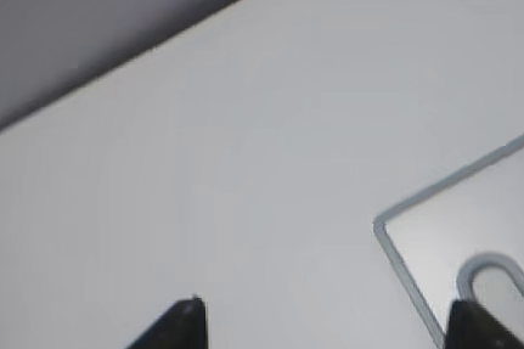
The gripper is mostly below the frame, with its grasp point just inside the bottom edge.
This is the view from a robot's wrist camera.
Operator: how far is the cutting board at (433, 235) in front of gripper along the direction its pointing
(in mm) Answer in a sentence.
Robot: In the pointing direction, the distance still to close between the jaws and the cutting board at (433, 235) is 257mm.
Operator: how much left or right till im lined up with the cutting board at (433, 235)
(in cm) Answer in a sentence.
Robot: To line the gripper up with the cutting board at (433, 235), it needs to move 7.5cm to the right.
